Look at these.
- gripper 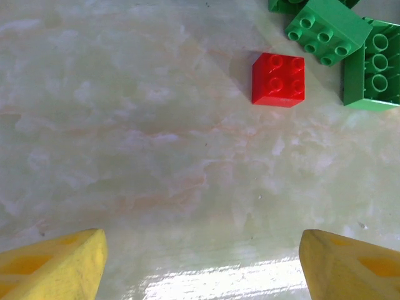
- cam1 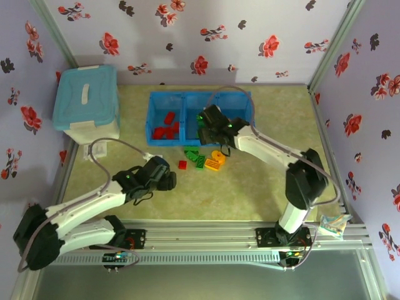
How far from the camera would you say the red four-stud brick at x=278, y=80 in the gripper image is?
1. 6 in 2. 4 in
1.
